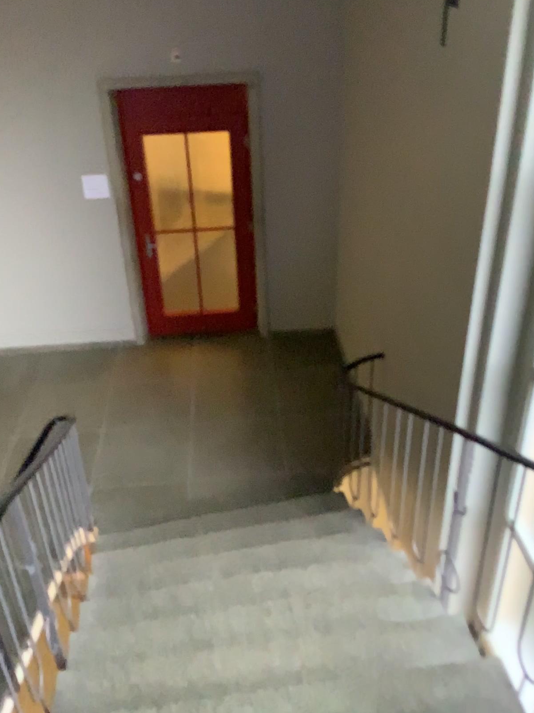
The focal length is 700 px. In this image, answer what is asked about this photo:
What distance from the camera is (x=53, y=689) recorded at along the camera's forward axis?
8.61ft

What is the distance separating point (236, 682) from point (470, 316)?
1.76m

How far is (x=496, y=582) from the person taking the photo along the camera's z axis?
3374 mm

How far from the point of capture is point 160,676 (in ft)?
8.65

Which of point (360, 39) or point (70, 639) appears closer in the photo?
point (70, 639)

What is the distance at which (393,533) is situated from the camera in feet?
13.1

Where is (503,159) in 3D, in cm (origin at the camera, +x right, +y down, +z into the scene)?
(93, -77, 271)

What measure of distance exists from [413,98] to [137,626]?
9.73 ft

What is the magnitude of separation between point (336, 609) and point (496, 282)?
1.56 meters

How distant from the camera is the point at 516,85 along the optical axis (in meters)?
2.55

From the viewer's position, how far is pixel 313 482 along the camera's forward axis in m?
4.90

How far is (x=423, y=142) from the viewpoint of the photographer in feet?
11.8

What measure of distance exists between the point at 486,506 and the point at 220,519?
5.67 ft

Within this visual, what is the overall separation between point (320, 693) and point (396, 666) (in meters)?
0.31

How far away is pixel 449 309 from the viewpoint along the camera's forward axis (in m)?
3.46

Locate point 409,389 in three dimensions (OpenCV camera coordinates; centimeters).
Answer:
(85, 19, 415)

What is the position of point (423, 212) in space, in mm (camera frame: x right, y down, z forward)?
(835, -767, 3698)

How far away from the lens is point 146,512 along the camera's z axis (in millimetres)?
4594

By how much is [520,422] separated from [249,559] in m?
1.54
